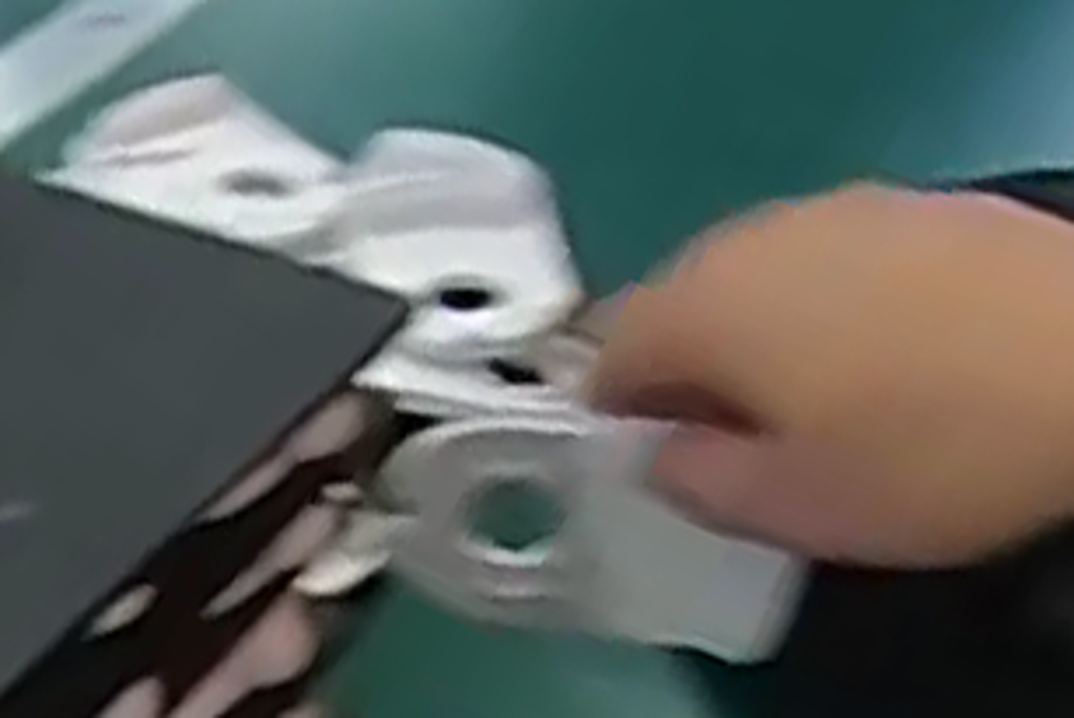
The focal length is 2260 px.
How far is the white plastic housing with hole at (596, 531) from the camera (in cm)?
48.7
